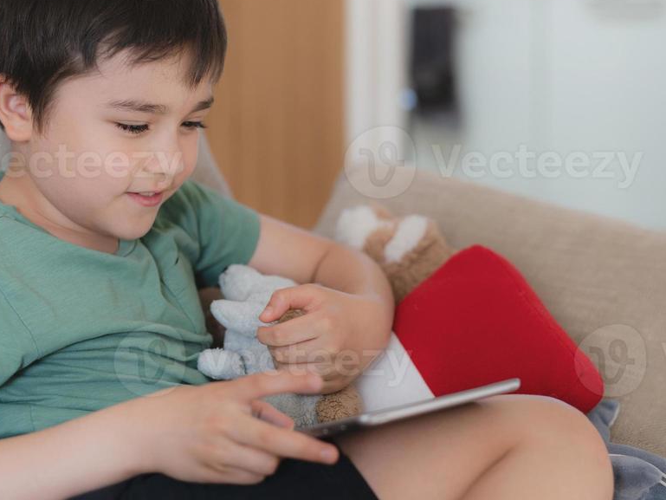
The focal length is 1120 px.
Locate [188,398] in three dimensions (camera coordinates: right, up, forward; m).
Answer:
(-0.11, -0.11, 0.84)

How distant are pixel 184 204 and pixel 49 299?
11.3 inches

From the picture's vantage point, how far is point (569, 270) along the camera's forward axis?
1.28 meters

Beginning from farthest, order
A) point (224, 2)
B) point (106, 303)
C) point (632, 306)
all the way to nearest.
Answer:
point (224, 2) > point (632, 306) > point (106, 303)

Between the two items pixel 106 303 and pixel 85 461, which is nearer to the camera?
pixel 85 461

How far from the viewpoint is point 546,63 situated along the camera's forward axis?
3.95 m

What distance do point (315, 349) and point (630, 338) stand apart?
356 millimetres

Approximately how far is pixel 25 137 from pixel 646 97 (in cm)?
288

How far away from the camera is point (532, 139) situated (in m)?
4.07

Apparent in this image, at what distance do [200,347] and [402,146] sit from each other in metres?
2.50

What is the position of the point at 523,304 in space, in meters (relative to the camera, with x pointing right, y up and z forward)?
(0.19, -0.05, 1.13)

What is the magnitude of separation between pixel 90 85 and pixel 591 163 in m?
3.22

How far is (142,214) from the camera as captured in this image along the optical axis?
1.00m

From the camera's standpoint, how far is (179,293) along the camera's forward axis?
110cm

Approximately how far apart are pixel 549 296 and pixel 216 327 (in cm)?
37

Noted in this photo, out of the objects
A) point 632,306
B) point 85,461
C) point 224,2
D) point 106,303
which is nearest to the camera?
point 85,461

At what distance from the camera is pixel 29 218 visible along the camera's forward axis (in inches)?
39.8

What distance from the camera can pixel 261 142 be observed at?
280 cm

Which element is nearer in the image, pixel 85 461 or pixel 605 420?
pixel 85 461

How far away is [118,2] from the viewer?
95cm

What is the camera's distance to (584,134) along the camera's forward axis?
12.6ft

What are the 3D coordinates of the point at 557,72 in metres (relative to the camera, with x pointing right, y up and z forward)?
(0.77, 0.61, 3.90)
